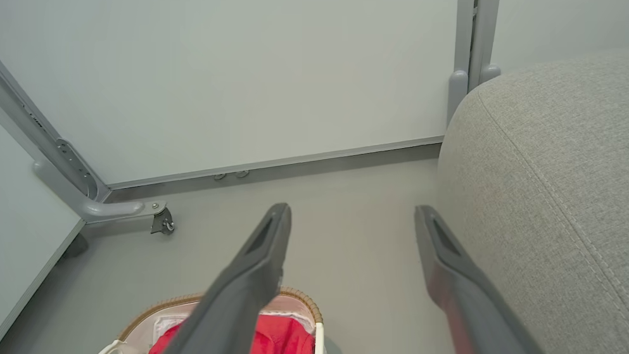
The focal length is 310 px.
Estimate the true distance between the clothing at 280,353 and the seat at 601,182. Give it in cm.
37.2

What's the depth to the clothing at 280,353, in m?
0.377

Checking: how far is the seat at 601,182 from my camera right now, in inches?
8.6

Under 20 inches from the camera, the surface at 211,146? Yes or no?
no

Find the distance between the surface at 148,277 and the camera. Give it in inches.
28.4

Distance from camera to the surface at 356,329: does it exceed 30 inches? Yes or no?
no

